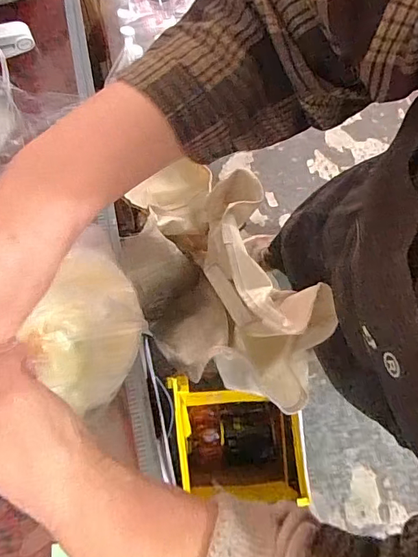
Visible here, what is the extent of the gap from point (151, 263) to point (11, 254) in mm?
527

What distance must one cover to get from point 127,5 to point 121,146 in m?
0.79

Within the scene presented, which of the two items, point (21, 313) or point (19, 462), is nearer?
point (21, 313)

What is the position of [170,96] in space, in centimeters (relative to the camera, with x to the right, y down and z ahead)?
(-2.3, -10.7, 24.0)

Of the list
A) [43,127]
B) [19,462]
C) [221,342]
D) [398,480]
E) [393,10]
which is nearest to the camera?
[393,10]

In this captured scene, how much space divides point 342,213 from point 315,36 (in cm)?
32.8

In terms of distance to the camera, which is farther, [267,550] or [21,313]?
[267,550]

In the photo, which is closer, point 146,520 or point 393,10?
point 393,10

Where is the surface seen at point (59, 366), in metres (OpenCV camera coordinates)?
(-0.113, 0.062, 0.343)

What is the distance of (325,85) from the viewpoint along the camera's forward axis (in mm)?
260

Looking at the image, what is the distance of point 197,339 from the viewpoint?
70.4 cm

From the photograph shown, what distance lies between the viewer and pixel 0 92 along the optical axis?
0.44 metres

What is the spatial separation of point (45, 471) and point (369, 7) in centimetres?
29.4

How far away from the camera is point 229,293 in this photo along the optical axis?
26.37 inches

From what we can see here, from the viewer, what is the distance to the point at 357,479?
1.19m

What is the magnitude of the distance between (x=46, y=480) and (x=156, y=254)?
1.657ft

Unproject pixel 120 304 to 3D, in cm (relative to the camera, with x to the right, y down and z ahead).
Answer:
(-7.8, 1.9, 38.9)

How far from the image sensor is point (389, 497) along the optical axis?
3.879ft

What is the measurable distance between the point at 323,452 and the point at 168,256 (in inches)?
28.76

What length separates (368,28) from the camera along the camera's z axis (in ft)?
0.72

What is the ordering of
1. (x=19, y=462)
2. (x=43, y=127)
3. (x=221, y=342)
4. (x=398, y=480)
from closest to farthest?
(x=19, y=462), (x=43, y=127), (x=221, y=342), (x=398, y=480)

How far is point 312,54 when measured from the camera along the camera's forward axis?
0.818 feet

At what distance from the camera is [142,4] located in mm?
821
